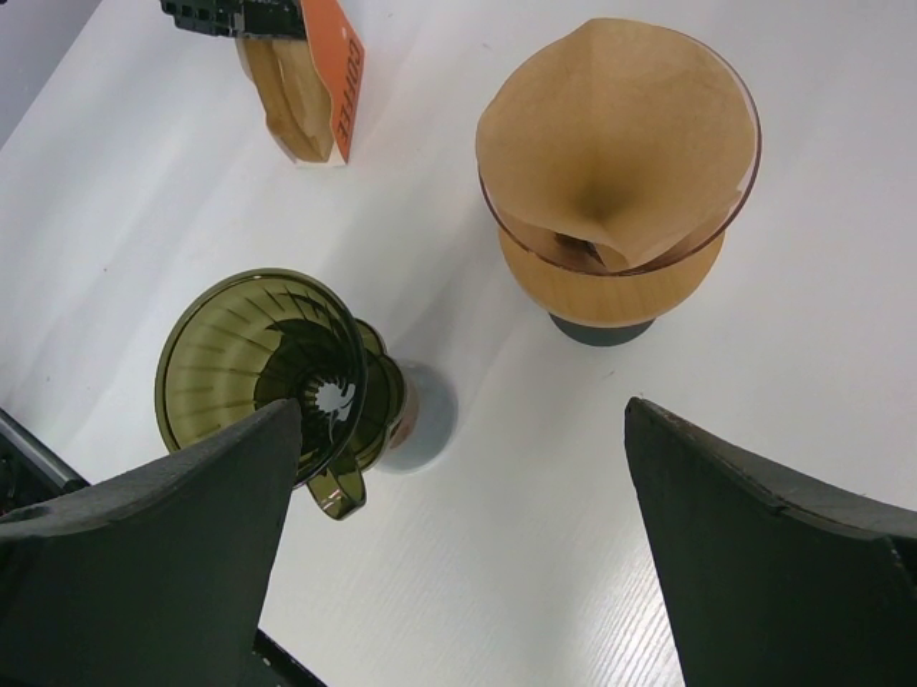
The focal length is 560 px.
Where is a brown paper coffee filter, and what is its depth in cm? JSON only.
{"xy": [619, 136], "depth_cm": 27.2}
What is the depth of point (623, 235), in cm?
23.1
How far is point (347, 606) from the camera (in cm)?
42.9
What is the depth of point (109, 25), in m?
0.620
